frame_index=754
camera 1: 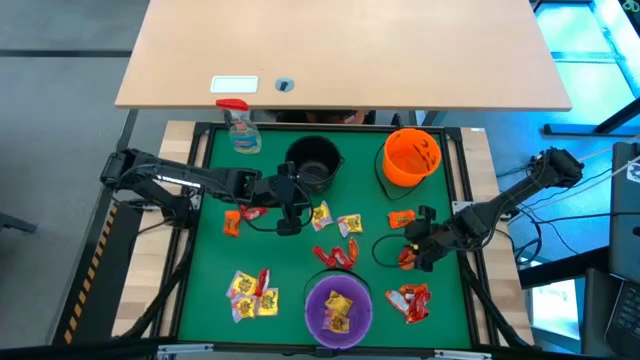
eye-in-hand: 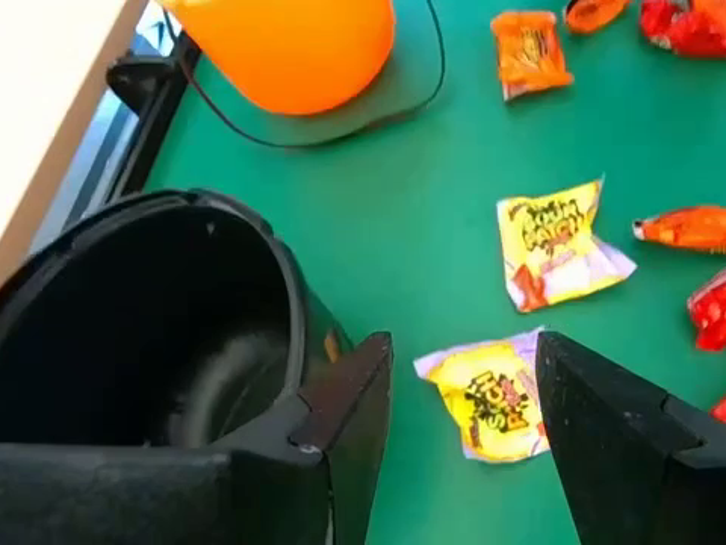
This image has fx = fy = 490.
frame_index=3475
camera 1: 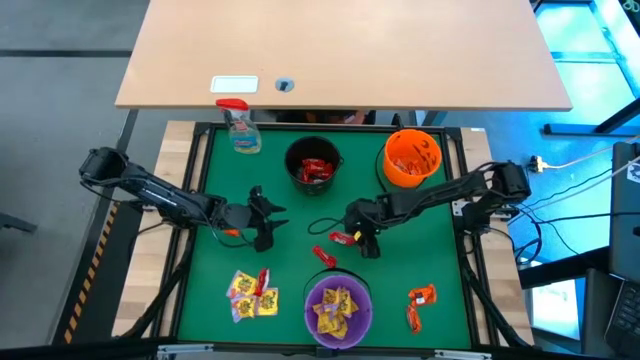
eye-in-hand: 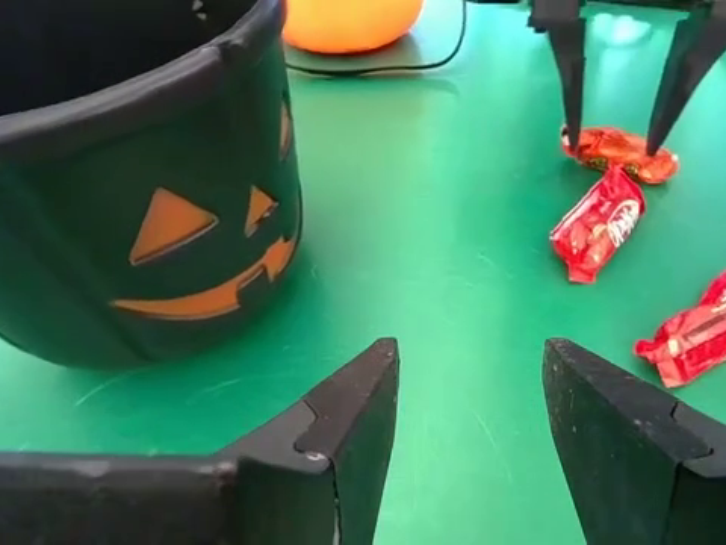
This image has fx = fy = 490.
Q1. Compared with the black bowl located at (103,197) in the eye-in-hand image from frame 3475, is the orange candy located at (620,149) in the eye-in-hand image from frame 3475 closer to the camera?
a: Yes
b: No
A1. b

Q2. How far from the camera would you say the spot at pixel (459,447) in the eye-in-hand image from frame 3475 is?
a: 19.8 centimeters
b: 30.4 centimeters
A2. a

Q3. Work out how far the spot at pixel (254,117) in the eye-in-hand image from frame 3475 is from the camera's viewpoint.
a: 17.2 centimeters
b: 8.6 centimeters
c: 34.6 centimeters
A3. a

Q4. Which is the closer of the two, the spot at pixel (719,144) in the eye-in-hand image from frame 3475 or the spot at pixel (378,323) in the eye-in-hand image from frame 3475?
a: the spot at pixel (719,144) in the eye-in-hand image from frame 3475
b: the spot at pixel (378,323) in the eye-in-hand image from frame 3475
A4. b

